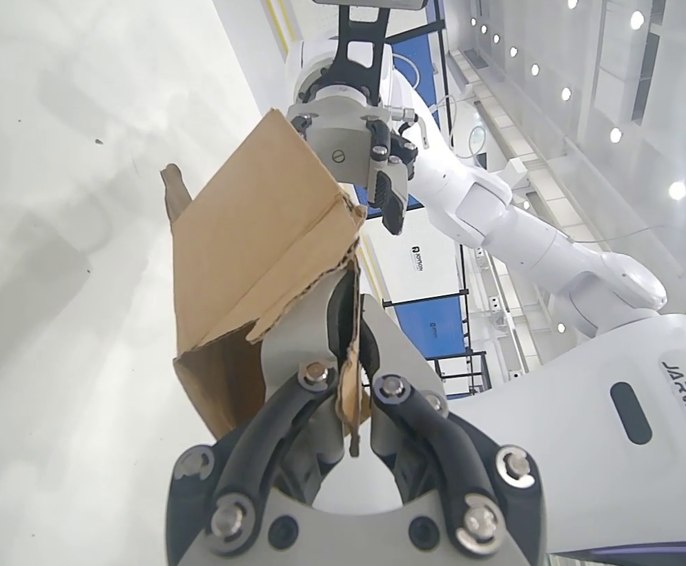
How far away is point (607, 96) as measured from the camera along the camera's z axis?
164.57 inches

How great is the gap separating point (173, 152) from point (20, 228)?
190mm

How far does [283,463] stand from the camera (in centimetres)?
7.2

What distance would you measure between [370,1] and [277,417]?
217mm

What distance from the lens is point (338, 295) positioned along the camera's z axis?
4.53 inches

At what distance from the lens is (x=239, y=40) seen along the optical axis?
192.9cm

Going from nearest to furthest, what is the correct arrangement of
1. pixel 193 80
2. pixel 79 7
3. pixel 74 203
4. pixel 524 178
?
pixel 74 203
pixel 79 7
pixel 193 80
pixel 524 178

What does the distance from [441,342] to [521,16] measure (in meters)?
5.662

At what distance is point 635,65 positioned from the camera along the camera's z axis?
3666mm

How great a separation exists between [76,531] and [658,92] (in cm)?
555.9

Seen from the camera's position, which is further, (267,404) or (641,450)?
(641,450)

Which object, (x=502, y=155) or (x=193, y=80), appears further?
(x=502, y=155)

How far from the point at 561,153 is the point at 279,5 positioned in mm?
5038

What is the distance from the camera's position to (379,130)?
0.205m

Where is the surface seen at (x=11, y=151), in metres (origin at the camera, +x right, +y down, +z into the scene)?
(-0.219, -0.087, 0.214)

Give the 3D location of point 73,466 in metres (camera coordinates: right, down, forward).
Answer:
(-0.184, 0.124, 0.214)

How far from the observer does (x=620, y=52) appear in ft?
12.475

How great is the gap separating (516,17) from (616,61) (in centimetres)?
234.8

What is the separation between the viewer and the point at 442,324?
4.018 metres

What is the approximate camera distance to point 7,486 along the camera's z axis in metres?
0.175

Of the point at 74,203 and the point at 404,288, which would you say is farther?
the point at 404,288

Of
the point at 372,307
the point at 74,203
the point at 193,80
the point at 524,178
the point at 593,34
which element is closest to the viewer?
the point at 372,307

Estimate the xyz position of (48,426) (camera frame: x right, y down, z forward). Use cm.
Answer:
(-19.2, 9.3, 20.6)
